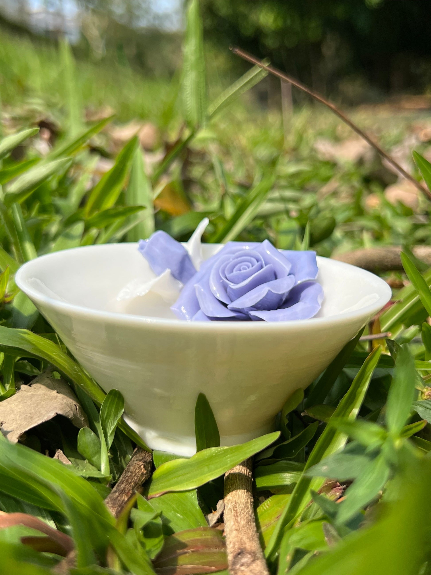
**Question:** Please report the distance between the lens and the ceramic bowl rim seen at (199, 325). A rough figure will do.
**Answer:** That's 160 mm.

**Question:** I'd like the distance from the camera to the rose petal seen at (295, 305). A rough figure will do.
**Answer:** Estimated at 197 mm.

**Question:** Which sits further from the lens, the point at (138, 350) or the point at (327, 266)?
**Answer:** That would be the point at (327, 266).

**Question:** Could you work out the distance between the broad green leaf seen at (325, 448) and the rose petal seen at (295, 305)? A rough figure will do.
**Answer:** It's about 40 mm.

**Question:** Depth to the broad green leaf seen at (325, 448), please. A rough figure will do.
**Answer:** Estimated at 174 mm.

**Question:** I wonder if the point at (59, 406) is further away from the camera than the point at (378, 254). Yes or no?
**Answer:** No

